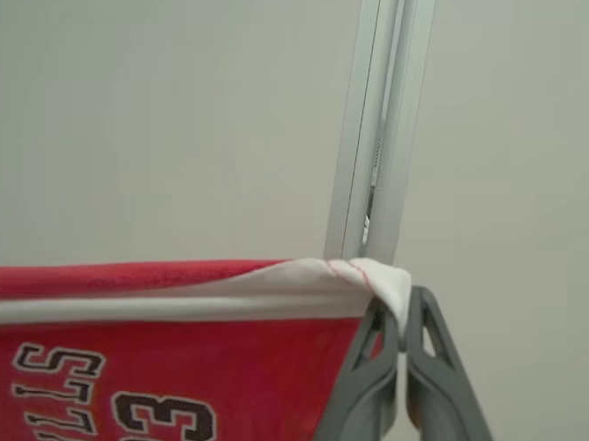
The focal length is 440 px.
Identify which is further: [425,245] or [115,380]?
[425,245]

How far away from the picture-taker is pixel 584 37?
357mm

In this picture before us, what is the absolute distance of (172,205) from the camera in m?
0.495

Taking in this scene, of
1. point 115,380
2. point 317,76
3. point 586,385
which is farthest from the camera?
point 317,76

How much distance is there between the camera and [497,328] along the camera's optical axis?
38.4 cm

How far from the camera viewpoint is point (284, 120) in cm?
46.4

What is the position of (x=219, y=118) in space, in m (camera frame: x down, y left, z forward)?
(-0.102, 0.073, 0.480)

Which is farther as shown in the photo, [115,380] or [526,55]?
[526,55]

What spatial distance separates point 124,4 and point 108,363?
0.438m

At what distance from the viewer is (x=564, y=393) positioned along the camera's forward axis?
0.361 metres

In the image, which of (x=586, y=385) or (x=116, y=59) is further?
(x=116, y=59)

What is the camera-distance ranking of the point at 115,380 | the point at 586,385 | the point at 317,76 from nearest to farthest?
the point at 115,380 < the point at 586,385 < the point at 317,76

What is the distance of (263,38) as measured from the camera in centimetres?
46.0

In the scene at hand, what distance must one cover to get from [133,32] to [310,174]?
0.227 m

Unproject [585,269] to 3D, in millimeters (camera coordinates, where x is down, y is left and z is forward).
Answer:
(43, -262, 349)

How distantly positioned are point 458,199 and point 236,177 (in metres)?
0.226

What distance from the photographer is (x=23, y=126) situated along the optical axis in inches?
21.62

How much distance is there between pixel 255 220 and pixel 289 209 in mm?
38

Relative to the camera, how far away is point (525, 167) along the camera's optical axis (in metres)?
0.375

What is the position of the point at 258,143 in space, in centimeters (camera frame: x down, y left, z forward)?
(-7.7, 3.5, 47.1)

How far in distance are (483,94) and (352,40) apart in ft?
0.455

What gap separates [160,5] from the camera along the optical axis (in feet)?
1.602

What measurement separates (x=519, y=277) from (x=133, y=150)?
414 mm
